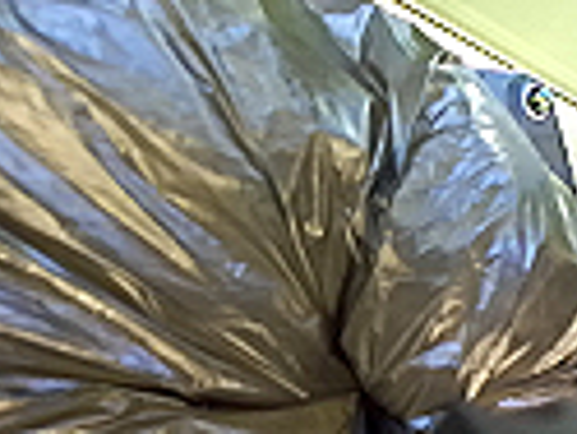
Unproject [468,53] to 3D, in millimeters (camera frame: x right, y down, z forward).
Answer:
(375, -342, 843)

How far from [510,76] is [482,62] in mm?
304

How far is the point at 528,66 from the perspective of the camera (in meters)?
0.866

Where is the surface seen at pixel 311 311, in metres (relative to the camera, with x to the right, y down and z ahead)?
(0.007, 0.029, 0.127)

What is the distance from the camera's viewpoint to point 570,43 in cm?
80.4

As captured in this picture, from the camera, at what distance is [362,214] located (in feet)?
0.420

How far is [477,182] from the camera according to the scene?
0.398 feet

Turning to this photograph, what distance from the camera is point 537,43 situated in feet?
2.725

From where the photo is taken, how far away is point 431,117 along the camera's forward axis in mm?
130

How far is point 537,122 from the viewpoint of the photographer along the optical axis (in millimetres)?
587

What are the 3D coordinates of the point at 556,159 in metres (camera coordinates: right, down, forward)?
(0.392, -0.085, 0.582)

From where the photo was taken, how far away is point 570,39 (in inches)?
31.32

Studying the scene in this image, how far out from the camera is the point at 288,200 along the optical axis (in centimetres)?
12.7
